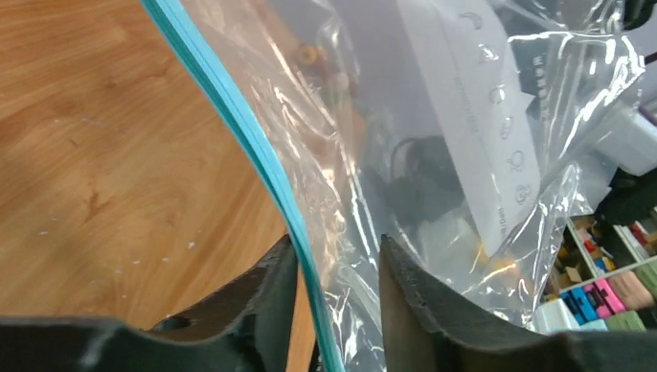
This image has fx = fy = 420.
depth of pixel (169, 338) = 6.4 centimetres.
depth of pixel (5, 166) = 23.7 centimetres.
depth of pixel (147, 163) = 31.7 centimetres.
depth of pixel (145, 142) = 32.5 centimetres.
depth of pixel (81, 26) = 33.6 centimetres.
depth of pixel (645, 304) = 251.8 centimetres.
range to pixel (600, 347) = 3.3 centimetres.
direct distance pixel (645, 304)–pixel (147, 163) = 317.6 centimetres.
